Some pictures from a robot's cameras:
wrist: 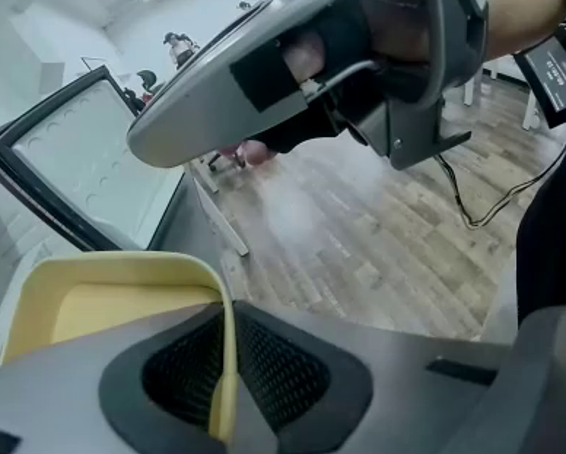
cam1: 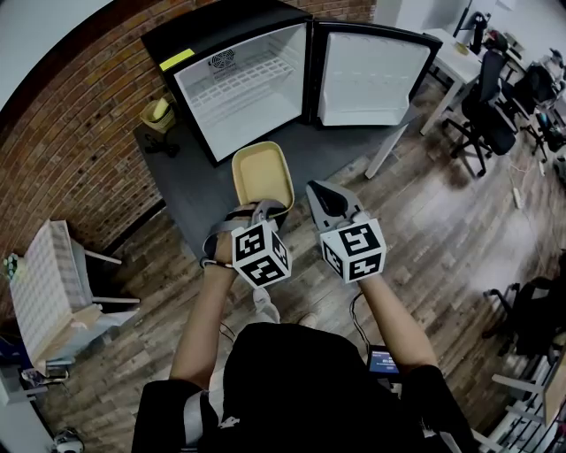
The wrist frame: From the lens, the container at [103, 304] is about thirteen centimetres away.
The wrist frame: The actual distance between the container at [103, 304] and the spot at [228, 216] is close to one hundred sixty-two centimetres.
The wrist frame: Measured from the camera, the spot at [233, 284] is one hundred thirty-four centimetres away.
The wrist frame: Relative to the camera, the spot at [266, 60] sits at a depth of six centimetres.
